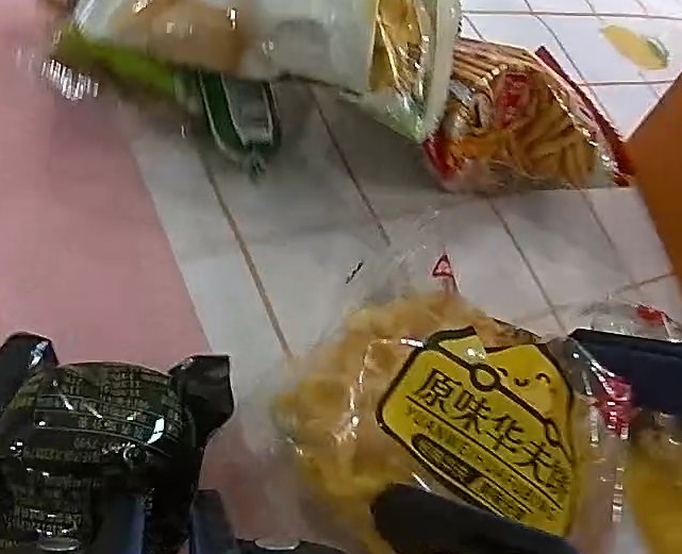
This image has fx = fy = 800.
lens-to-pixel x=288, y=298 distance - 23 centimeters.
pixel x=584, y=2 depth beyond pixel x=596, y=251 - 10 centimeters.
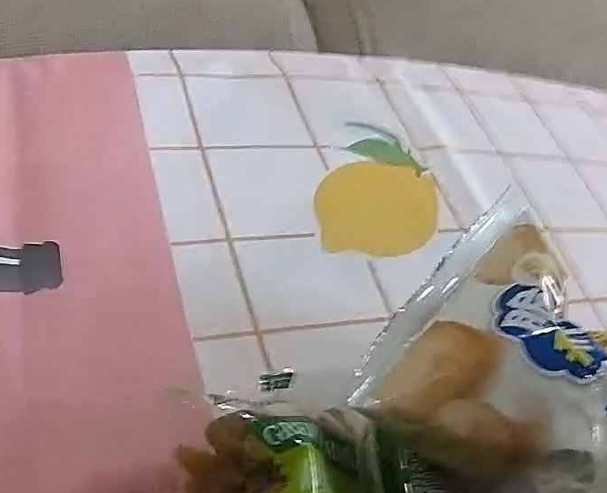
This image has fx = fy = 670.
lens-to-pixel x=366, y=111 distance - 30 centimeters.
pixel x=91, y=135 depth beyond pixel x=121, y=387 - 7 centimeters.
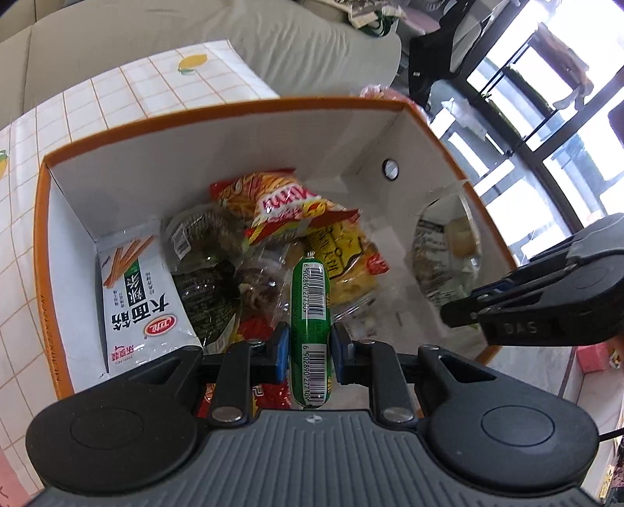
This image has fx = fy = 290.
lens-to-pixel x=392, y=52 distance - 70 centimeters.
pixel x=231, y=46 depth beyond pixel x=270, y=392 - 21 centimeters.
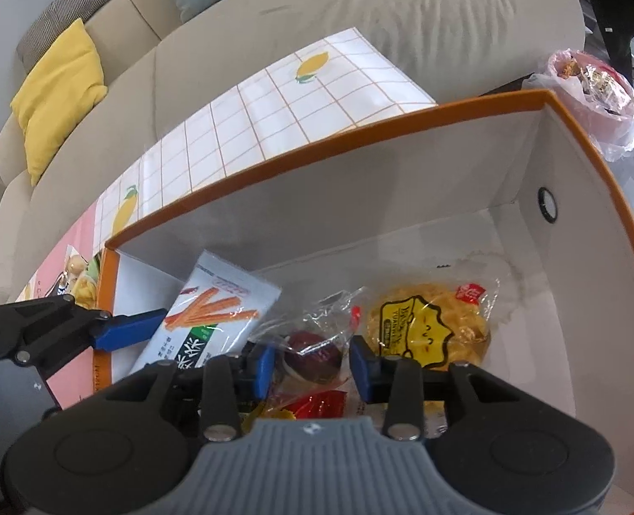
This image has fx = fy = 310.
lens-to-pixel x=324, y=296 distance - 23 centimeters.
pixel x=150, y=73 depth beyond pixel x=437, y=183 - 42 centimeters.
